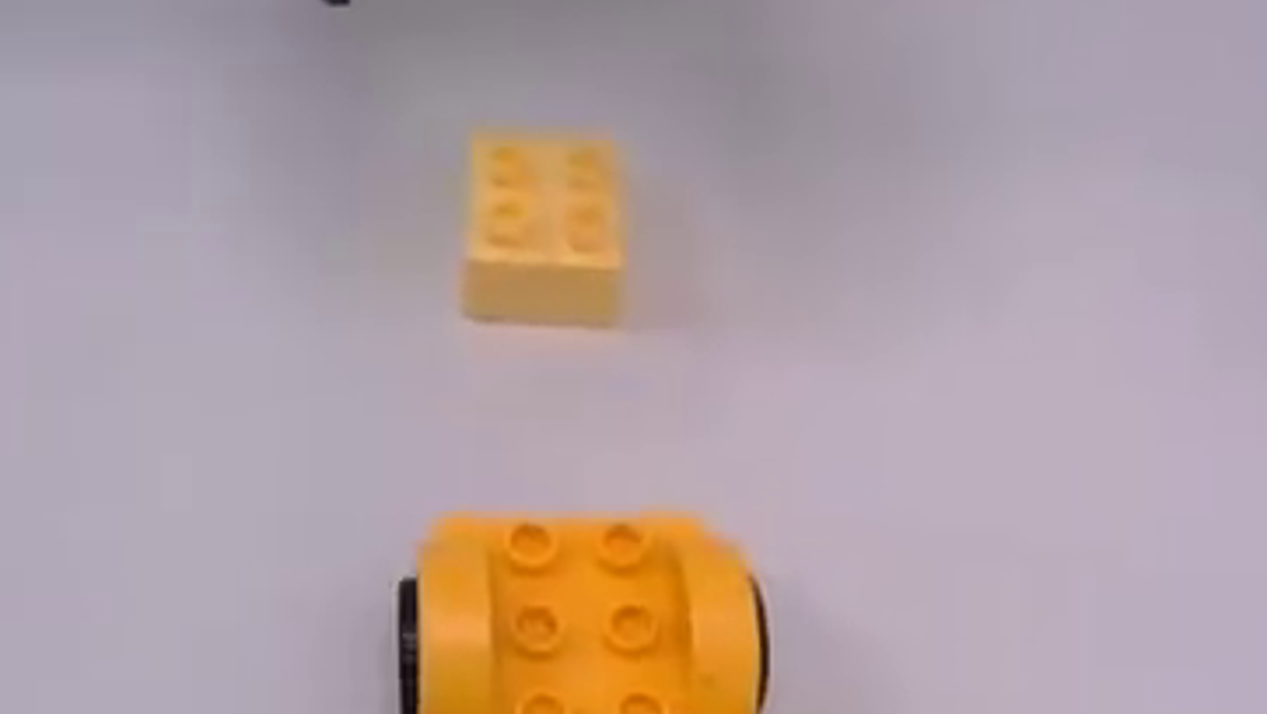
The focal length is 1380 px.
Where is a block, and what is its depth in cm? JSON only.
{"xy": [540, 194], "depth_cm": 28.3}
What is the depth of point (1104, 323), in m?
0.310
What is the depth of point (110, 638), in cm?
24.1
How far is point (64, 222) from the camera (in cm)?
28.9
